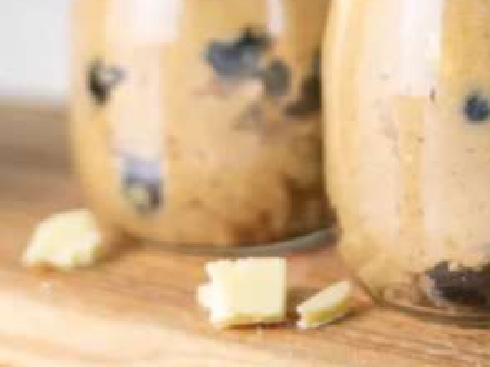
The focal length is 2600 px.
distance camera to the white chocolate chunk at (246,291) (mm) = 545
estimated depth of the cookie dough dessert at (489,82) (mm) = 521
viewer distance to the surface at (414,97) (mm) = 526
